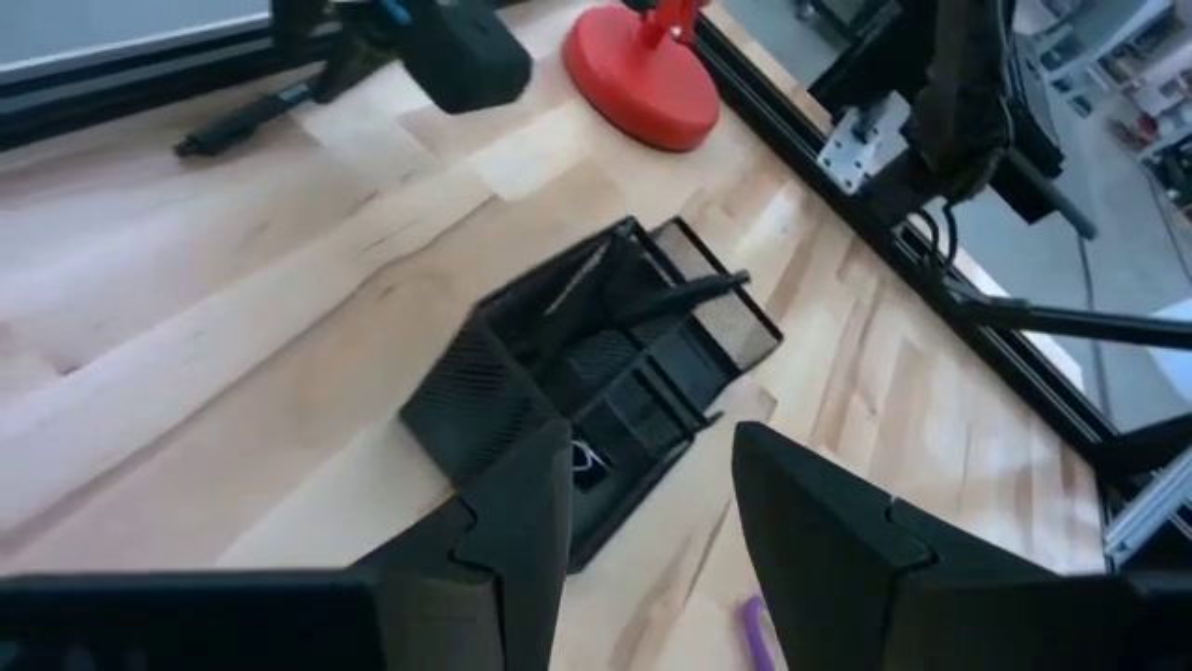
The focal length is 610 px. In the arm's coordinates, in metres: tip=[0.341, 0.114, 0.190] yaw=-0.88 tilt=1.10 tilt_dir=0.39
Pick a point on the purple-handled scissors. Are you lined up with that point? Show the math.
Purple-handled scissors: at (755, 632)
Spot straight below the gripper: (386, 644)
Gap right in the image ≈ 0.192 m
Gap up in the image ≈ 0.025 m
Image right, in the arm's axes = (cos(yaw), sin(yaw)) = (cos(-0.88), sin(-0.88)) = (0.637, -0.771)
Image up, in the arm's axes = (-sin(yaw), cos(yaw)) = (0.771, 0.637)
Move = gap right * image right + gap up * image up = 0.192 * (0.637, -0.771) + 0.025 * (0.771, 0.637) = (0.142, -0.132) m
New position = tip + move = (0.341, 0.114) + (0.142, -0.132) = (0.483, -0.018) m
Distance to move = sqrt(0.142^2 + (-0.132)^2) = 0.194 m
Lined up (within 0.02 m)? 0.194 >= 0.02, so no
